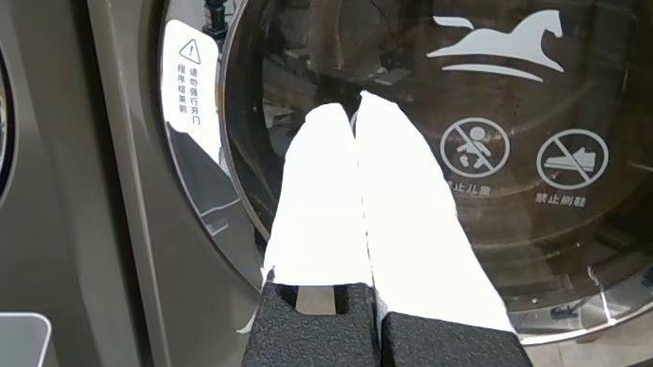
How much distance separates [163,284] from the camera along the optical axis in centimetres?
66.9

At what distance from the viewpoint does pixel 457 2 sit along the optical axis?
43.6 centimetres

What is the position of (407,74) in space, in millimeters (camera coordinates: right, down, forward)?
(61, -84, 470)

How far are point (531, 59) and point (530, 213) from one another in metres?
0.134

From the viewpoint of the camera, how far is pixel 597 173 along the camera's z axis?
1.599 ft

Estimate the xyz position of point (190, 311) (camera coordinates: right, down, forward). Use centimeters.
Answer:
(-15.0, 13.9, 68.0)

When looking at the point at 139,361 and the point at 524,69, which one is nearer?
the point at 524,69

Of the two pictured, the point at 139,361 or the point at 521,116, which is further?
the point at 139,361

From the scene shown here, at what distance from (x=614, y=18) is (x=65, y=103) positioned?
49.1 centimetres

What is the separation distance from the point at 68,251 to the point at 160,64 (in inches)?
12.22

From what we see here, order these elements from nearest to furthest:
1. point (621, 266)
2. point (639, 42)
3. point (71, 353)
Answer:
1. point (639, 42)
2. point (621, 266)
3. point (71, 353)

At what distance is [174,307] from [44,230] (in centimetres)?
17.1

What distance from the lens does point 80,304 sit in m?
0.754

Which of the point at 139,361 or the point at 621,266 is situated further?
the point at 139,361

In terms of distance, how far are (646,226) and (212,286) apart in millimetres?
407

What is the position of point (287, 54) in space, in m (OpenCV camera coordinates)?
(-0.031, -0.101, 0.478)

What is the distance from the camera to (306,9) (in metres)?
0.456

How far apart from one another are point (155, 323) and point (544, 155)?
0.477 m

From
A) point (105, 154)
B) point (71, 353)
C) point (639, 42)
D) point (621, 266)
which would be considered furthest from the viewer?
point (71, 353)

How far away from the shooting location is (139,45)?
0.499 metres

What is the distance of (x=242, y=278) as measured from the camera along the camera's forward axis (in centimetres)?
61.9

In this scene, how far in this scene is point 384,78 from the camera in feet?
1.560

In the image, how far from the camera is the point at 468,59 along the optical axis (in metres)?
0.456
